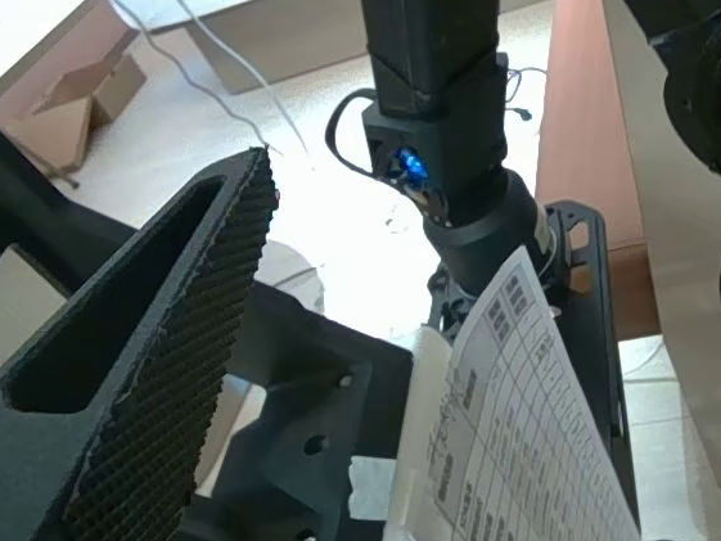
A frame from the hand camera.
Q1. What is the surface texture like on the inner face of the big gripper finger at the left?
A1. It is covered in rows of small raised ridges or bumps.

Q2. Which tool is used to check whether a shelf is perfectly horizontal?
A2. A spirit level

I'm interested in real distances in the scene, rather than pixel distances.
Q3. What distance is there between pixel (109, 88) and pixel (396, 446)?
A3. I'd say 3.069 meters.

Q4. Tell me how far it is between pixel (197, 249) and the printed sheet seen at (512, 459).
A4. Straight line: 0.248 meters.

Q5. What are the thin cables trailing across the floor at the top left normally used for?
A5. Cables like those are normally used to carry power or data to devices.

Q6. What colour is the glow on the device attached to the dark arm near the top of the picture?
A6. The glow is blue.

